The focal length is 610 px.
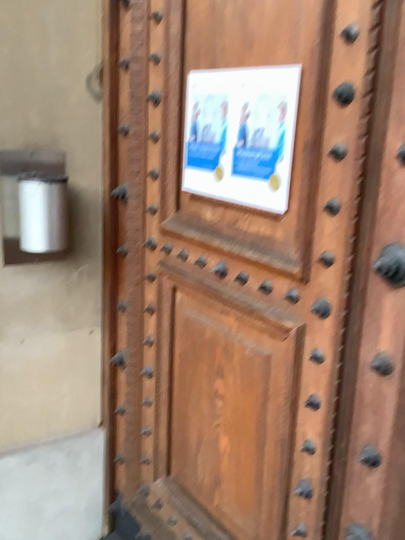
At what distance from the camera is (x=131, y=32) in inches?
69.3

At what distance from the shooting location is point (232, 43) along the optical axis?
144 centimetres

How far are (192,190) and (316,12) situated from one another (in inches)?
23.1

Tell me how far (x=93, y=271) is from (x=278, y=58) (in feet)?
3.36

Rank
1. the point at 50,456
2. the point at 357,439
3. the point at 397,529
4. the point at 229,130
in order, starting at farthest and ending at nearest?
the point at 50,456
the point at 229,130
the point at 357,439
the point at 397,529

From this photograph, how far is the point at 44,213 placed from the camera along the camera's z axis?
1.75m

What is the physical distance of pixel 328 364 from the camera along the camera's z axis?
4.07ft

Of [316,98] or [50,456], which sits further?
[50,456]

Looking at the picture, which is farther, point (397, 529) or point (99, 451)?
point (99, 451)

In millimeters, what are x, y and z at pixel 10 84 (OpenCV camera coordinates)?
(-560, -541, 1773)

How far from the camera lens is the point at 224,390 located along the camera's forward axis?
1.61 metres

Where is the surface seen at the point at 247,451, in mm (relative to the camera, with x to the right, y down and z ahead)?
(113, 459, 1557)

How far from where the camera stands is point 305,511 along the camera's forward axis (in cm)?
135

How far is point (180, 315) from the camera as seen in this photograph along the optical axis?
1755mm

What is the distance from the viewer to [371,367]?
1.15 meters

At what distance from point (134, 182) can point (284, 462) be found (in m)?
0.92

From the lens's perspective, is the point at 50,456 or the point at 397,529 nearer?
the point at 397,529

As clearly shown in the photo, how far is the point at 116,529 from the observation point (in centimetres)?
222

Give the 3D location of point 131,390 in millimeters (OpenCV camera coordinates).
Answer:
(-233, 396, 2005)

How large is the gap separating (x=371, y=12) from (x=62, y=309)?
136 cm

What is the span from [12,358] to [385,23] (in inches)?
58.5

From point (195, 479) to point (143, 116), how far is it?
3.51 feet

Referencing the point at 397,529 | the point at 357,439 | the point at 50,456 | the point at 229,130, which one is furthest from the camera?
the point at 50,456
